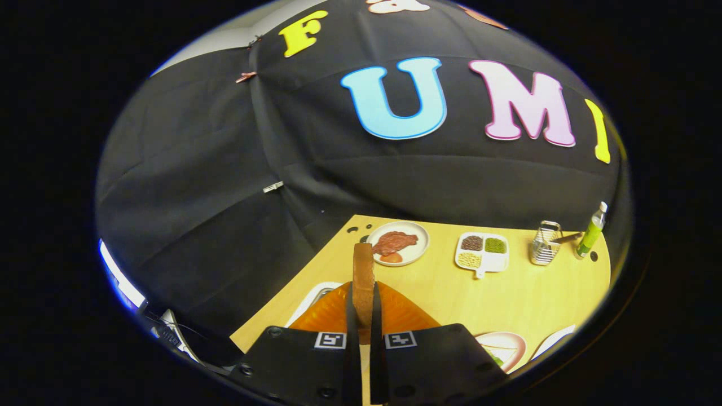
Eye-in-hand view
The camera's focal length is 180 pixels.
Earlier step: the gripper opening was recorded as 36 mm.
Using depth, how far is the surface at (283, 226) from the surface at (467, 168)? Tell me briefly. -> approx 85.2 cm
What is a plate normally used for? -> A plate is normally used for serving and holding food.
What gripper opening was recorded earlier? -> The recorded gripper opening was 36 mm.
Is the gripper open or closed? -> The gripper looks closed, with its fingers close together around a brown object.
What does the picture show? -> A gripper is held over a light wooden table with plates of food, a divided dish, a metal rack and a bottle, in front of a black cloth with colourful letters.
